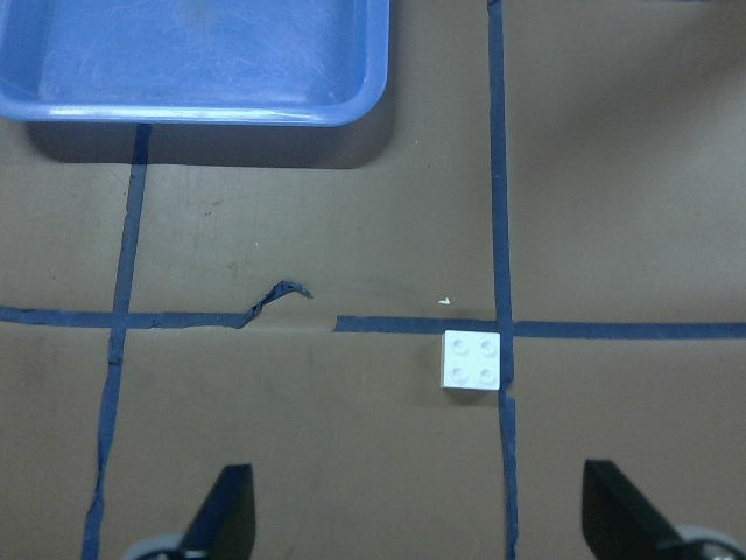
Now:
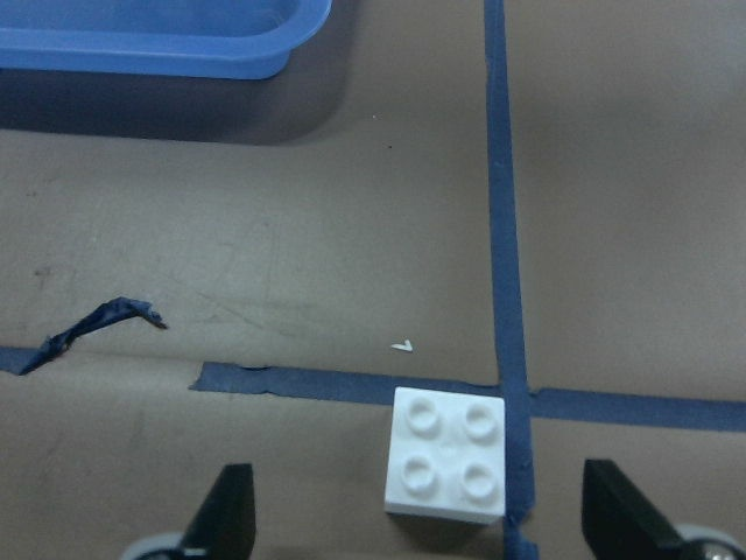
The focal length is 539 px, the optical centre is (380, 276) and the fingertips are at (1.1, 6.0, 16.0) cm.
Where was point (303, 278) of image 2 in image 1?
[385, 262]
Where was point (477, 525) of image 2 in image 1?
[485, 391]
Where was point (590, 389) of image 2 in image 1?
[545, 319]
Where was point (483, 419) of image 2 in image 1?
[489, 345]
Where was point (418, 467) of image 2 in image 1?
[458, 370]
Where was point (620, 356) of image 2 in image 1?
[563, 300]
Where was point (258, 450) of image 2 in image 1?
[373, 361]
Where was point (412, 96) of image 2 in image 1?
[439, 126]
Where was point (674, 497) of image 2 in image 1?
[583, 373]
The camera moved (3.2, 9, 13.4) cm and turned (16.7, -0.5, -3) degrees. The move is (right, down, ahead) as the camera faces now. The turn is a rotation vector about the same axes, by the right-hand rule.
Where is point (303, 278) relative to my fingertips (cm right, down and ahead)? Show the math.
Same point in image 1: (385, 262)
Lens distortion: small
Corrected for the turn = (385, 262) rotated by (-16.7, 0.5, 3) degrees = (387, 423)
Shift in y = 423 - 278 = 145 px
Pixels from centre = 423 - 276 = 147 px
Depth = (focal length * move down - pixels from centre * move ahead) / shift = (539 * 9 - 147 * 13.4) / 145 = (4851 - 1969.8) / 145 = 2881.2 / 145 = 19.9 cm
Right of the camera = (x - centre x) * depth / focal length = (303 - 380) * 19.9 / 539 = -2.8 cm
Down from the camera = (y - centre y) * depth / focal length = (278 - 276) * 19.9 / 539 = 0.1 cm
Offset = (right, down, depth) - fingertips = (-2.8, 0.1, 19.9) - (1.1, 6.0, 16.0) = (-3.9, -5.9, 3.9) cm
Is that point where the fingertips would close? no
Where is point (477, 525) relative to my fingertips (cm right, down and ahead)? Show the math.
Same point in image 1: (485, 391)
Lens distortion: small
Corrected for the turn = (485, 391) rotated by (-16.7, 0.5, 3) degrees = (491, 578)
Shift in y = 578 - 525 = 53 px
Pixels from centre = 578 - 276 = 302 px
Depth = (focal length * move down - pixels from centre * move ahead) / shift = (539 * 9 - 302 * 13.4) / 53 = (4851 - 4046.8) / 53 = 804.2 / 53 = 15.2 cm
Right of the camera = (x - centre x) * depth / focal length = (477 - 380) * 15.2 / 539 = 2.7 cm
Down from the camera = (y - centre y) * depth / focal length = (525 - 276) * 15.2 / 539 = 7.0 cm
Offset = (right, down, depth) - fingertips = (2.7, 7.0, 15.2) - (1.1, 6.0, 16.0) = (1.6, 1.0, -0.8) cm
Is that point where the fingertips would close? yes
